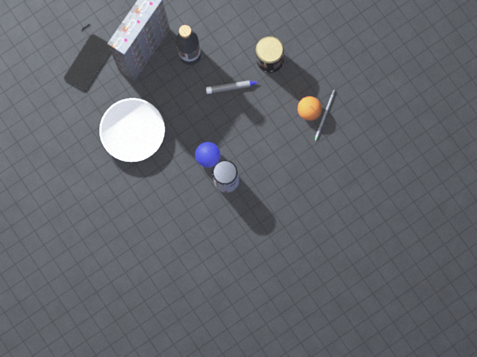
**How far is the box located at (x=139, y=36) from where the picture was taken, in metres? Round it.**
about 3.9 m

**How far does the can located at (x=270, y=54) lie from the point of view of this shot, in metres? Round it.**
about 4.1 m

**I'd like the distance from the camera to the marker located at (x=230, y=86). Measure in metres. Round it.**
about 4.1 m

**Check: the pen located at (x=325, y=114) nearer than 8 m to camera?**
yep

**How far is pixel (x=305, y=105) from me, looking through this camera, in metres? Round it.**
about 4.1 m

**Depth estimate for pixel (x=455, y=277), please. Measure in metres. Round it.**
about 4.0 m

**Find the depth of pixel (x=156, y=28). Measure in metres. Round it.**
about 4.0 m

